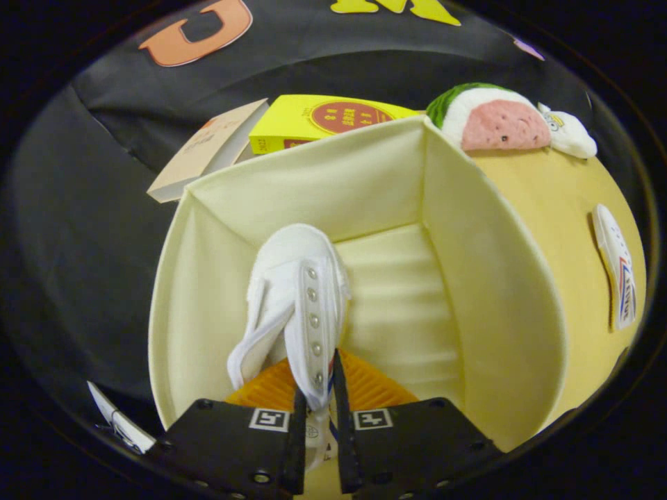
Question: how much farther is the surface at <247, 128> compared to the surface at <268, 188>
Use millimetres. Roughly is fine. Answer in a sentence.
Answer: Along the optical axis, the surface at <247, 128> is offset behind the surface at <268, 188> by 146 mm.

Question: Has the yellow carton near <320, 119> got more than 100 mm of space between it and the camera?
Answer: yep

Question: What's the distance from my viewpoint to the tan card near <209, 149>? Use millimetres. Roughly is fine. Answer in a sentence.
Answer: The camera sees the tan card near <209, 149> at a depth of 266 mm.

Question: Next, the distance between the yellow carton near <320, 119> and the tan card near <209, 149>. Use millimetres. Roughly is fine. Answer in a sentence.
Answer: The estimated distance from the tan card near <209, 149> to the yellow carton near <320, 119> is 175 mm.

